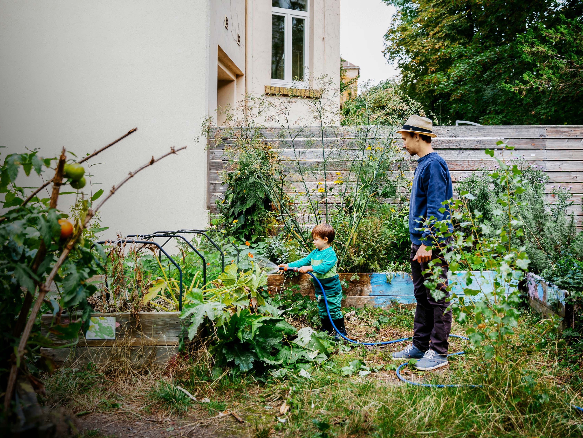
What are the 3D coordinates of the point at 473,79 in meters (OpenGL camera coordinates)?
(5.20, 3.99, -11.66)

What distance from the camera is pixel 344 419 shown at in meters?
2.08

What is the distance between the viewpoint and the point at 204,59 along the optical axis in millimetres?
5606

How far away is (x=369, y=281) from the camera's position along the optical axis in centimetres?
408

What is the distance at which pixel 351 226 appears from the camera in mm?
4244

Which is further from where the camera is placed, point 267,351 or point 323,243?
point 323,243

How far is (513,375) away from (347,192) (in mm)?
2852

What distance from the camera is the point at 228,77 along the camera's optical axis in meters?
7.46

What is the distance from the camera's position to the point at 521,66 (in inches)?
418

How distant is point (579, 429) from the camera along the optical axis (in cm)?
195

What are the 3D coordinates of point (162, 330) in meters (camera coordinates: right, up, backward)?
(-0.87, -0.75, -2.68)

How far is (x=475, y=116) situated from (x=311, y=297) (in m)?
11.4

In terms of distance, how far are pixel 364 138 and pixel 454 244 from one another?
240 centimetres

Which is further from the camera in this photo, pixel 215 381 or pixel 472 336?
pixel 215 381

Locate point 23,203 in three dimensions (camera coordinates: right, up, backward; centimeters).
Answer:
(-99, 6, -146)

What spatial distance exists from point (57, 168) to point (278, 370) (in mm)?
1957

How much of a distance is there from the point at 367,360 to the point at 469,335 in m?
1.06

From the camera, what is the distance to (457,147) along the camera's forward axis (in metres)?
5.18

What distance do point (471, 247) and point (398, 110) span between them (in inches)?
74.6

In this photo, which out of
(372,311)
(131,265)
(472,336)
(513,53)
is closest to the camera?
(472,336)

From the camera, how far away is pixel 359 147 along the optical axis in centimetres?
469

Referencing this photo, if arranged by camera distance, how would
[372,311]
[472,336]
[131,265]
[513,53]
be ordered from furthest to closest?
[513,53], [372,311], [131,265], [472,336]

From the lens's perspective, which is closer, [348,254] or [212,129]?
[348,254]
